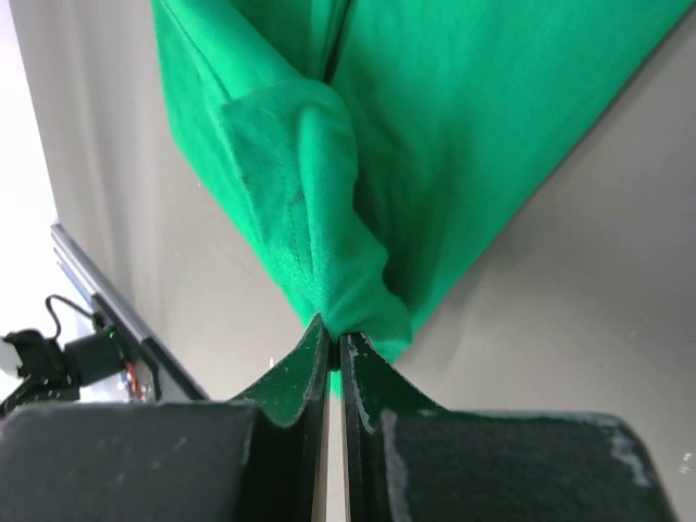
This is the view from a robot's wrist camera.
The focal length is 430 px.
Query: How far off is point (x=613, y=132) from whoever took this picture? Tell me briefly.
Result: Point (x=613, y=132) is at a depth of 0.127 m.
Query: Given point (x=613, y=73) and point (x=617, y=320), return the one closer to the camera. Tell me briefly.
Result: From the camera's viewpoint, the closer of point (x=613, y=73) and point (x=617, y=320) is point (x=613, y=73).
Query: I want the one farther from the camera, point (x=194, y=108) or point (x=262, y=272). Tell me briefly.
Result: Of point (x=194, y=108) and point (x=262, y=272), the more remote from the camera is point (x=262, y=272).
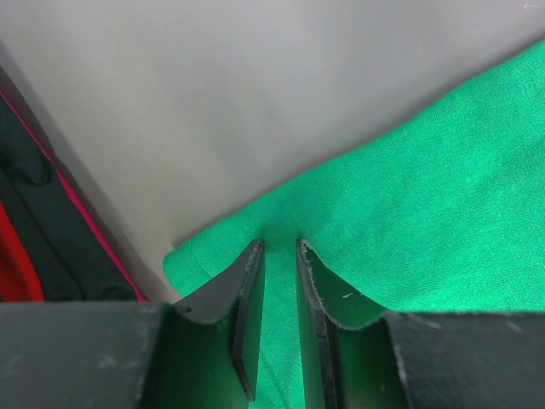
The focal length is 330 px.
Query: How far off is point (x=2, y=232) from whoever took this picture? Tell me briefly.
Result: Point (x=2, y=232) is at a depth of 0.157 m.
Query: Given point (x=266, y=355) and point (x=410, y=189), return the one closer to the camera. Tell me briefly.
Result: From the camera's viewpoint, the closer of point (x=266, y=355) and point (x=410, y=189) is point (x=410, y=189).
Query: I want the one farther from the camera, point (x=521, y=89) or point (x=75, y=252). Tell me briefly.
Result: Of point (x=521, y=89) and point (x=75, y=252), the more remote from the camera is point (x=75, y=252).
